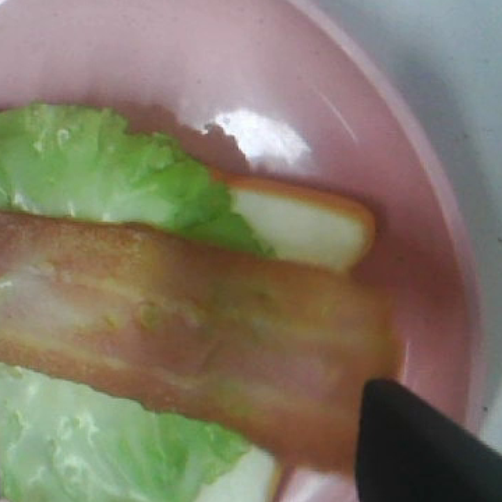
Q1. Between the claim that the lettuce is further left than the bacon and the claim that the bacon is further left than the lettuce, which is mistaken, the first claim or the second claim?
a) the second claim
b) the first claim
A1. a

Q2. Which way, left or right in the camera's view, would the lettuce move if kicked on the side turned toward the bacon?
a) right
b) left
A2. b

